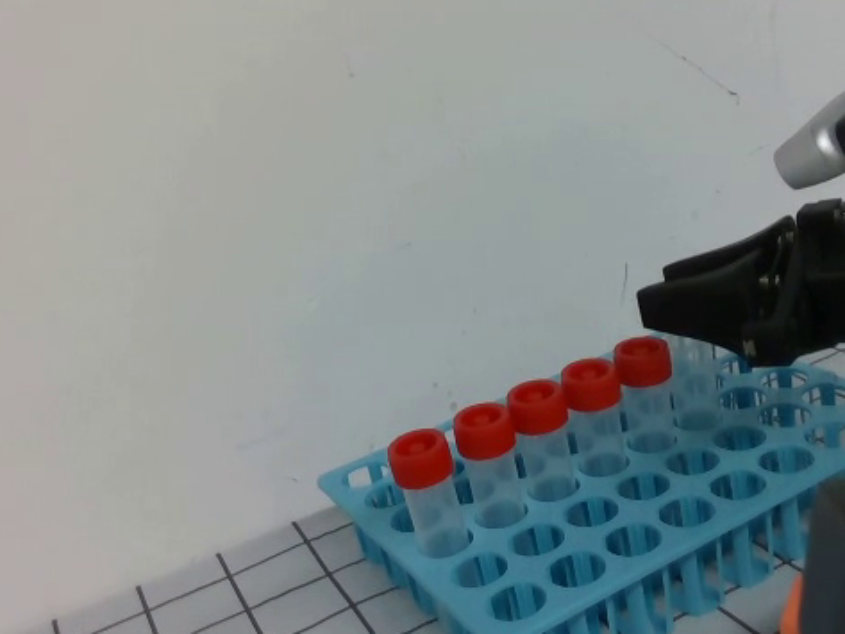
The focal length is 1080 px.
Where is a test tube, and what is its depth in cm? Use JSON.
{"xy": [420, 454], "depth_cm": 50.7}
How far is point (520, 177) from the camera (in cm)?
70.3
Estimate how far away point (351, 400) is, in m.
0.687
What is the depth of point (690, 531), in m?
0.500
